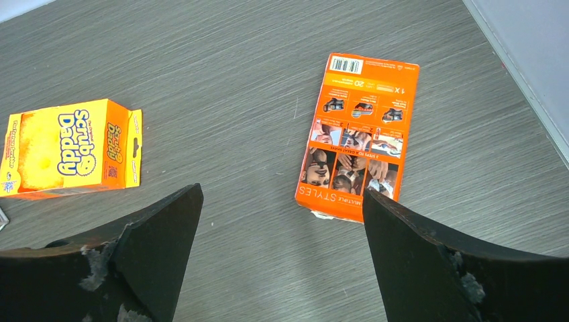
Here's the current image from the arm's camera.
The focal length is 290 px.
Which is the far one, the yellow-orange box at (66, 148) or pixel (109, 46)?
pixel (109, 46)
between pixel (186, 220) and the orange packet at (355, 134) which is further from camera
the orange packet at (355, 134)
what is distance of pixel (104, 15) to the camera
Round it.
about 43 centimeters
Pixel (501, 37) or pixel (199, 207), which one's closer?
pixel (199, 207)
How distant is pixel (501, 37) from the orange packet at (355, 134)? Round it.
about 21 centimeters
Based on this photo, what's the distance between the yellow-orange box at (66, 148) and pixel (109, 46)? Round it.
about 17 centimeters
